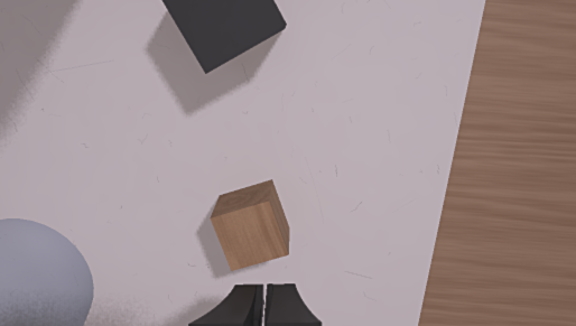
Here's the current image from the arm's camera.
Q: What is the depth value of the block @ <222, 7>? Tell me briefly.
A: Around 159 mm.
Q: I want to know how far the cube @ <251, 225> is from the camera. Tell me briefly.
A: Maybe 189 mm.
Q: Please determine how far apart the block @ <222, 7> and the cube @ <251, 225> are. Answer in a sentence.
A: It comes to 78 mm.
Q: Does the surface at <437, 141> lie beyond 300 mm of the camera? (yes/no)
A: no
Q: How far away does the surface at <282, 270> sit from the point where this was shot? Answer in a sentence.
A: Its depth is about 221 mm.
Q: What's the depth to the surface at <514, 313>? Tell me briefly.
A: Estimated at 227 mm.
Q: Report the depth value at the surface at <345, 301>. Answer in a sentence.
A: Its depth is about 225 mm.
